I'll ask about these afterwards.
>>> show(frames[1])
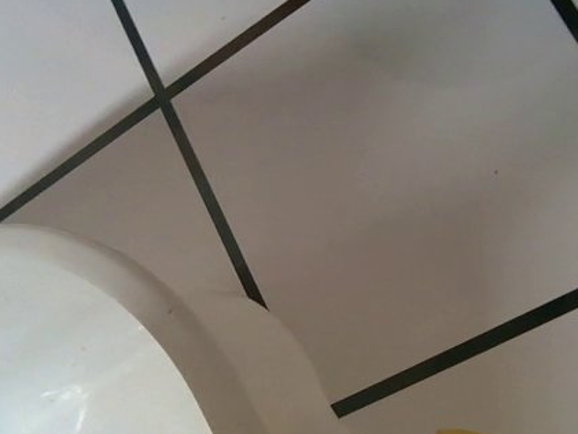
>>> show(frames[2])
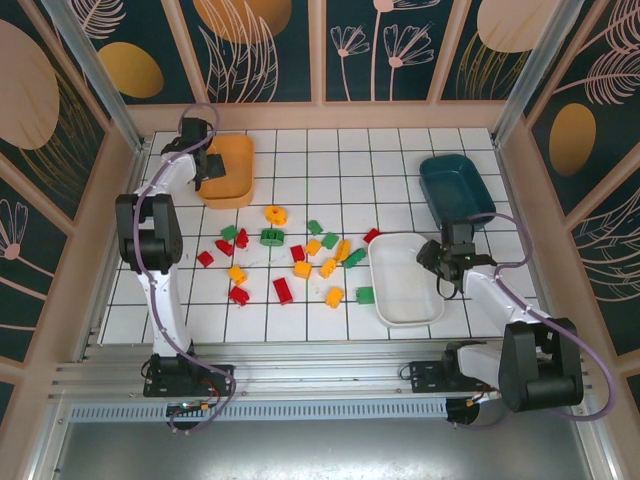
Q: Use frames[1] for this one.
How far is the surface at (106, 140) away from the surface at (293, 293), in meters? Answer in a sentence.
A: That's roughly 0.075 m.
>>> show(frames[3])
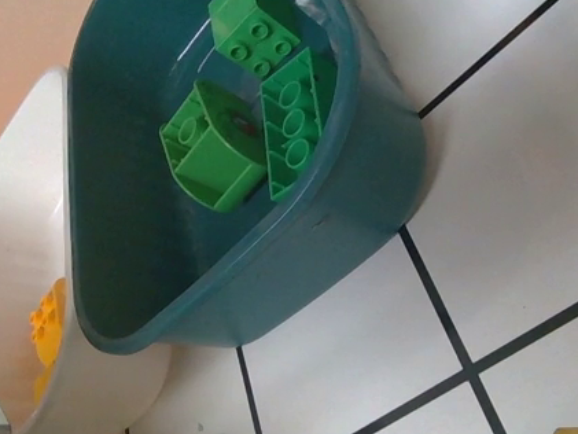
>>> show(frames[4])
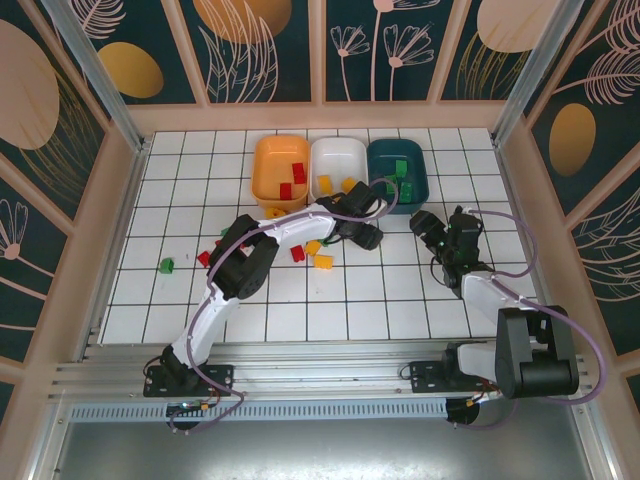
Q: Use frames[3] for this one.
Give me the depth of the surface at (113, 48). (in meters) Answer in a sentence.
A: I'd say 0.349 m.
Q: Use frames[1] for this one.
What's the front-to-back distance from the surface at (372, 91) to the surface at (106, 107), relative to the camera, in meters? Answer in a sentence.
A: It's 0.030 m deeper.
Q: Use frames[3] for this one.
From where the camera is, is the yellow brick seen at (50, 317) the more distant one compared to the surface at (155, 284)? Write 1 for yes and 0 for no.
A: 1
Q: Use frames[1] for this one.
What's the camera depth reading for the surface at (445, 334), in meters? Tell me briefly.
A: Depth: 0.126 m.
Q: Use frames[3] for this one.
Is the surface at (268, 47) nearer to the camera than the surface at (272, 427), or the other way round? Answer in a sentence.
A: The surface at (272, 427) is closer.
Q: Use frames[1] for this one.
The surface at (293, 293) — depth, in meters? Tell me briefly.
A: Approximately 0.141 m.
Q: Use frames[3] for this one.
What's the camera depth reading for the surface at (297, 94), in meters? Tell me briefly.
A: 0.246 m.
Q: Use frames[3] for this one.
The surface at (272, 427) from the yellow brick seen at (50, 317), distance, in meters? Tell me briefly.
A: Just about 0.202 m.
